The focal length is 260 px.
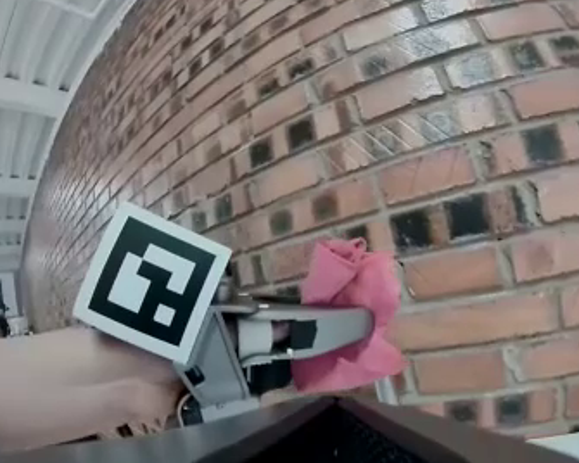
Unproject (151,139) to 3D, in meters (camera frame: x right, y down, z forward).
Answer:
(-0.362, -0.245, 0.659)

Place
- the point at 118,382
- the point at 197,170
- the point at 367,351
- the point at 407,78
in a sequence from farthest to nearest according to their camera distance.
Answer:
the point at 197,170
the point at 407,78
the point at 367,351
the point at 118,382

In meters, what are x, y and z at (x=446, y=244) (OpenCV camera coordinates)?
(0.179, 0.011, 0.266)

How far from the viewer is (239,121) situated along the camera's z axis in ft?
1.539

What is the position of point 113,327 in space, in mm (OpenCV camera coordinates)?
(-87, 43, 113)

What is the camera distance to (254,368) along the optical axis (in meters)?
0.176

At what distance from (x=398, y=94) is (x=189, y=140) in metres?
0.426

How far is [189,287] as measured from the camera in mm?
128

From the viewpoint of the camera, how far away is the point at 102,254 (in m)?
0.121

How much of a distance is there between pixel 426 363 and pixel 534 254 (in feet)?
0.603

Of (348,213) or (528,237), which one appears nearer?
(528,237)

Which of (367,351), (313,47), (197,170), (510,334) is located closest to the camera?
(367,351)

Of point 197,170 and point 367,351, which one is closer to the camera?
point 367,351

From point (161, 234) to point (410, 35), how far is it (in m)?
0.397

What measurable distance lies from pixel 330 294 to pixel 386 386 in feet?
0.422

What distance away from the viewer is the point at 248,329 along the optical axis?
0.488ft

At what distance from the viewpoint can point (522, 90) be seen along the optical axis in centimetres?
22.2

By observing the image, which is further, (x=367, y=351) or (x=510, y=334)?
(x=510, y=334)

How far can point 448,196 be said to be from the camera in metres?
0.269

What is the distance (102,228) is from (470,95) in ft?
3.446

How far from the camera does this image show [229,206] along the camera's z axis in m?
0.469

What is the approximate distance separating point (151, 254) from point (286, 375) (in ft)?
0.458

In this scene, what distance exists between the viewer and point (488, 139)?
0.805ft
